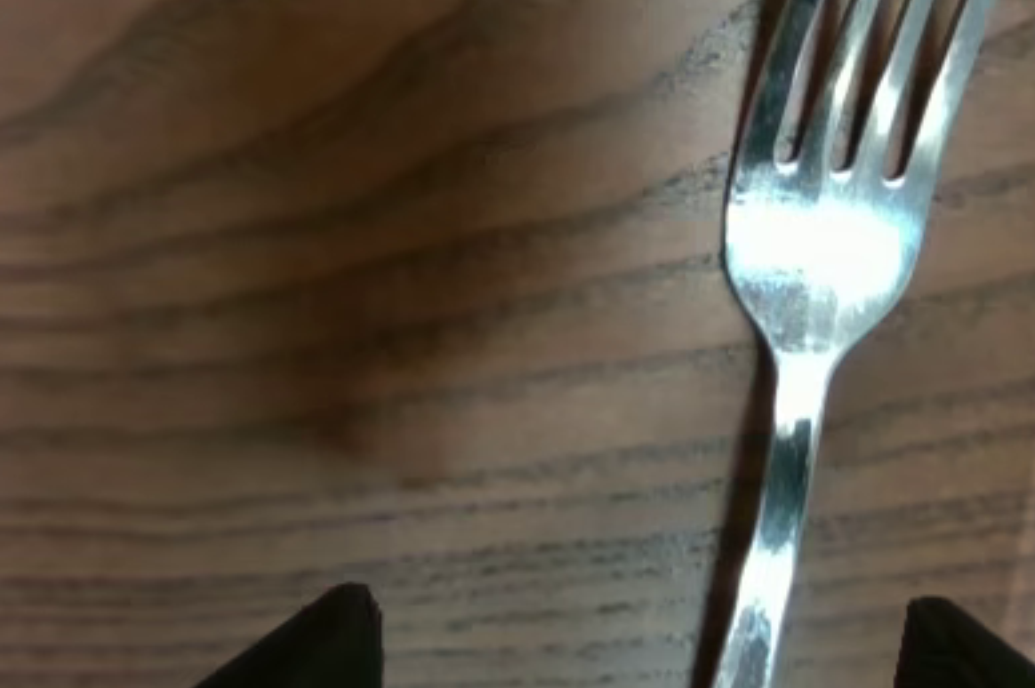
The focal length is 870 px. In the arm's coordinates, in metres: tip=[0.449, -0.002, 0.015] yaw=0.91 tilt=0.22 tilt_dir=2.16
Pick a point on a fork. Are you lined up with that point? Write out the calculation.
Fork: at (822, 214)
Where the gripper would land: (627, 531)
Error right in the image ≈ 0.023 m
Error up in the image ≈ 0.043 m
Image right, in the arm's axes = (cos(yaw), sin(yaw)) = (cos(0.91), sin(0.91)) = (0.614, 0.790)
Image up, in the arm's axes = (-sin(yaw), cos(yaw)) = (-0.790, 0.614)
Move = error right × image right + error up × image up = 0.023 × (0.614, 0.790) + 0.043 × (-0.790, 0.614) = (-0.020, 0.045) m
Goal = tip + move = (0.449, -0.002) + (-0.020, 0.045) = (0.429, 0.043) m
Length of the move = √((-0.020)² + 0.045²) = 0.049 m
Lined up (within 0.02 m)? 0.049 ≥ 0.02, so no
